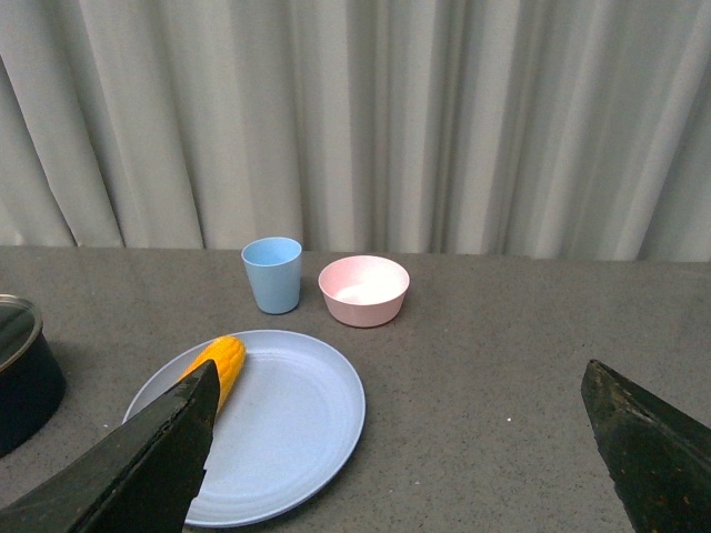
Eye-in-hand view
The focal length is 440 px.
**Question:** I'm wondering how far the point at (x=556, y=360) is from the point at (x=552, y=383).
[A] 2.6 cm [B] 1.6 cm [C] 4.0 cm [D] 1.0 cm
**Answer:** C

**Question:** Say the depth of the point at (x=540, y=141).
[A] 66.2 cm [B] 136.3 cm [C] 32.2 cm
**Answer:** A

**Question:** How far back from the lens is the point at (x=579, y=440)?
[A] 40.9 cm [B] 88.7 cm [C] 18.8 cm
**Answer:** A

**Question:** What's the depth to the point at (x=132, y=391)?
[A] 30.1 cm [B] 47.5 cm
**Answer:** B

